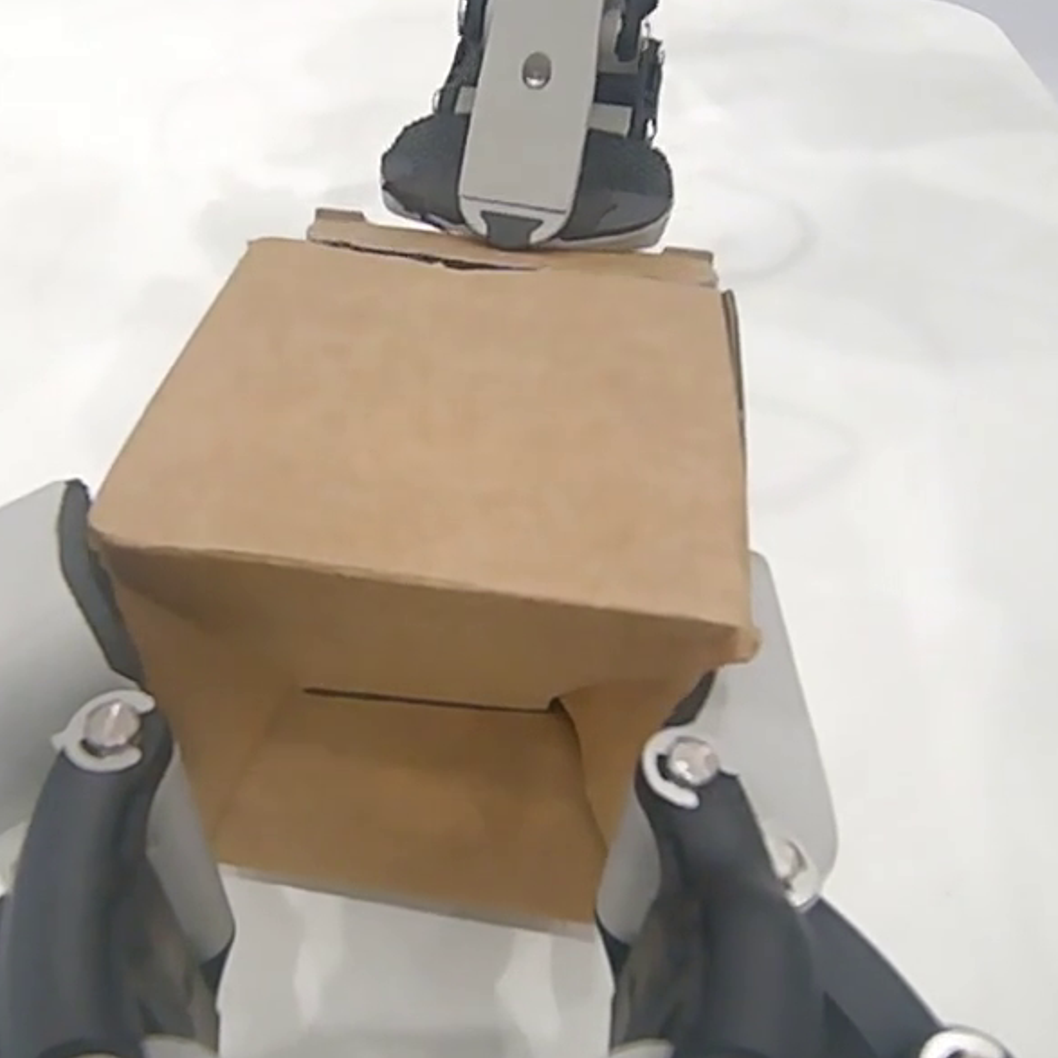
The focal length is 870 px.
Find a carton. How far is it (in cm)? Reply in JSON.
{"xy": [467, 438], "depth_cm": 11.8}
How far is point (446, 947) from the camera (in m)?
0.155
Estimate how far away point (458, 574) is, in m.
0.104
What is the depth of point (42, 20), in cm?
38.8
